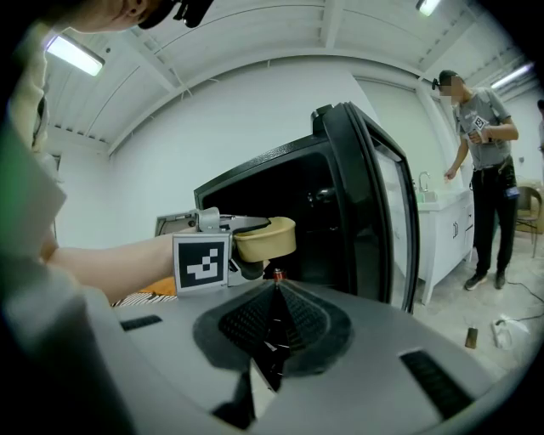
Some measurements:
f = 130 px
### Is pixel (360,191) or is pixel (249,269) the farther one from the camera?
pixel (249,269)

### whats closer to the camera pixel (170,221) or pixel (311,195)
pixel (170,221)

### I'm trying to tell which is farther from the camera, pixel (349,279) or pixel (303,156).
pixel (303,156)

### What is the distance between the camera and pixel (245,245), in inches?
7.4in

